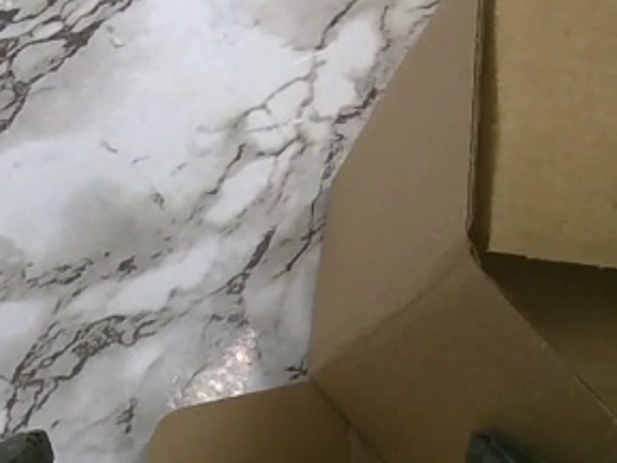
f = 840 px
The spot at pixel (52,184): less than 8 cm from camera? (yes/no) no
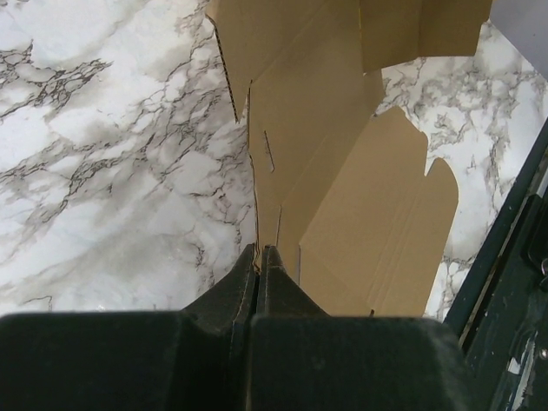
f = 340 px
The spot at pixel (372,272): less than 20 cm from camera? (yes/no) no
